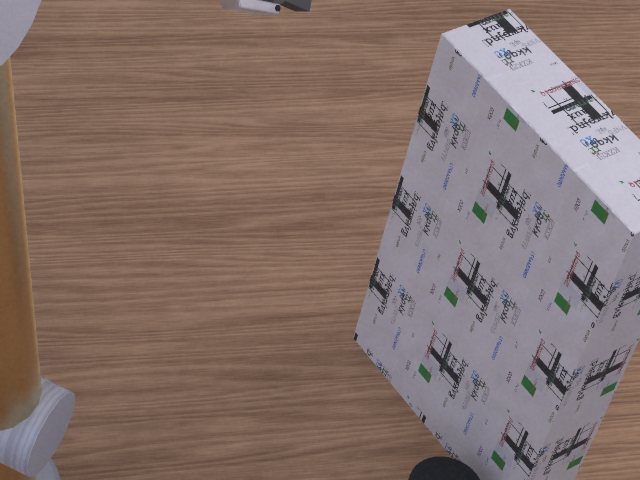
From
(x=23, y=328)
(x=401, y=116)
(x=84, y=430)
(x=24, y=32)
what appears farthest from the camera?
(x=401, y=116)

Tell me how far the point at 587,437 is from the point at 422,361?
0.416ft

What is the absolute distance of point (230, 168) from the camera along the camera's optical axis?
4.912 ft

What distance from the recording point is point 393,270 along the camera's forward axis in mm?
1326

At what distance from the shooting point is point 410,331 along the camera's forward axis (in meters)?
1.33

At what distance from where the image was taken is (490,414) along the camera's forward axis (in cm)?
128.7

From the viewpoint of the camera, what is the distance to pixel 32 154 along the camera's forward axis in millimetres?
1472

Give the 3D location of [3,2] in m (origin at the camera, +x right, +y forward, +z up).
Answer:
(-0.132, 0.804, 0.099)

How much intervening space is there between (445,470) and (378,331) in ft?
0.42

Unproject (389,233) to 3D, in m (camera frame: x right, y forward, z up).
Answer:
(0.047, 1.313, 0.004)

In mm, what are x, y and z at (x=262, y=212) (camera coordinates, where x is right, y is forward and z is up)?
(-44, 1472, 21)

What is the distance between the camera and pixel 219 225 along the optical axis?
1.46m

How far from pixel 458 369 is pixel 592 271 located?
0.19 meters

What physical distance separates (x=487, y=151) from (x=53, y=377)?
356mm

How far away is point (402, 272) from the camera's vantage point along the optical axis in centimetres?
131.7

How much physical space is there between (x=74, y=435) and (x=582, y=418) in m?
0.34

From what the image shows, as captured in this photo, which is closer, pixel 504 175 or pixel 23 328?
pixel 23 328

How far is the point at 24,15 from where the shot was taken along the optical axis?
2.733 ft

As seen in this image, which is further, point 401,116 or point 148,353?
point 401,116

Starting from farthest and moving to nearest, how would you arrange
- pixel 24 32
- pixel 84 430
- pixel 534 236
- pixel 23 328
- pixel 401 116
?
pixel 401 116 → pixel 84 430 → pixel 534 236 → pixel 23 328 → pixel 24 32

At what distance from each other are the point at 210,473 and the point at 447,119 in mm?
295

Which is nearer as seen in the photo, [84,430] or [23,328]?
[23,328]

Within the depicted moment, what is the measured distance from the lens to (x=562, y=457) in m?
1.29
